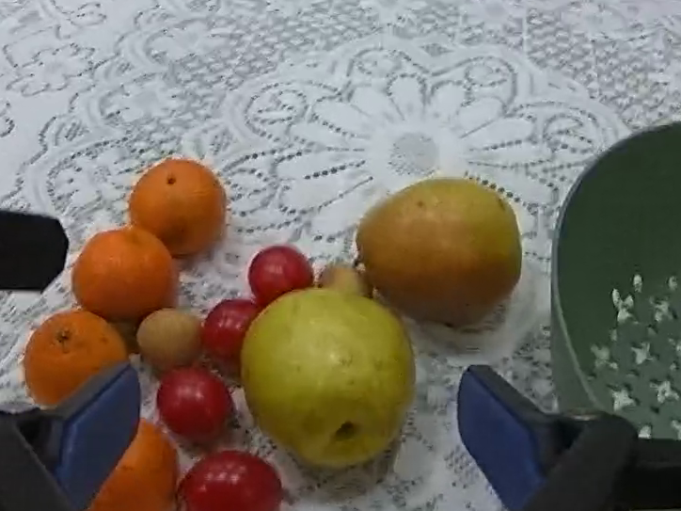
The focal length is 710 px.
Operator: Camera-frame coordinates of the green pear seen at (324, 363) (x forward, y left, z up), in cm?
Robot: 23.1, -0.8, -5.1
